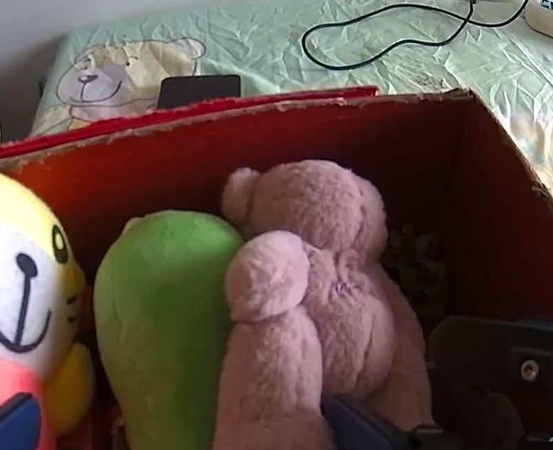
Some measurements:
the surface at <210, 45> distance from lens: 51.6 centimeters.
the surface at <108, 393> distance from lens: 21.9 centimeters.
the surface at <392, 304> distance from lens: 19.8 centimeters.
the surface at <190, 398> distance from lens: 16.6 centimeters.
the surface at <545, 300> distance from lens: 19.7 centimeters.
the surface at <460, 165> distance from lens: 25.8 centimeters.
